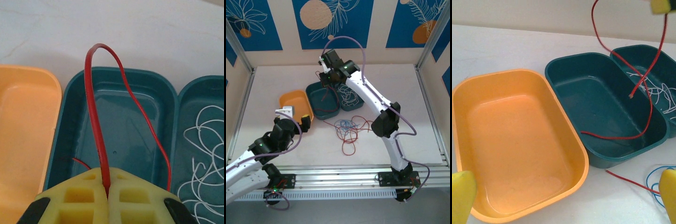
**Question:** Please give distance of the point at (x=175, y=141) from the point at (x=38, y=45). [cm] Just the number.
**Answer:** 31.7

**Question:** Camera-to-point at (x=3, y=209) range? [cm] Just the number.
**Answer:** 29.7

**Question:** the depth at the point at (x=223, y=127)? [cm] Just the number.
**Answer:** 29.5

